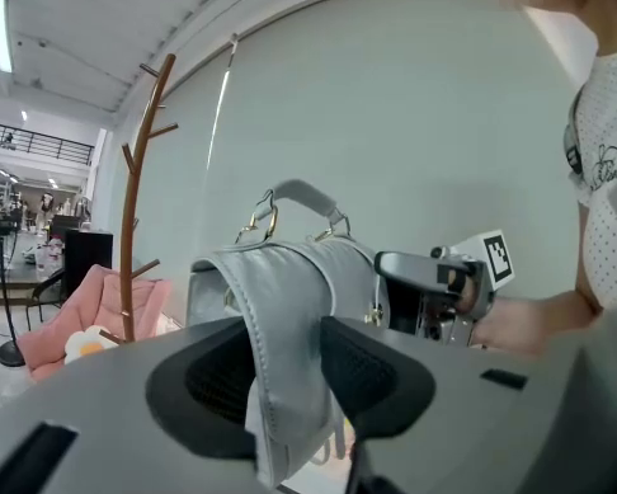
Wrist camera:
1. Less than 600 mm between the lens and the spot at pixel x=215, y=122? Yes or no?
no
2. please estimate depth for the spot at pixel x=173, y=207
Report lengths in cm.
Roughly 109.5 cm from the viewpoint.
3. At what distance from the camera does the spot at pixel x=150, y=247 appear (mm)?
Looks like 1255 mm.
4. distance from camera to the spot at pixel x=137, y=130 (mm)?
Around 1550 mm.
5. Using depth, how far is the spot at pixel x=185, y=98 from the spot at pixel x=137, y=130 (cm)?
My estimate is 116.3 cm.
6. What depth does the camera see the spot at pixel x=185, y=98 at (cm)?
112.9 cm.
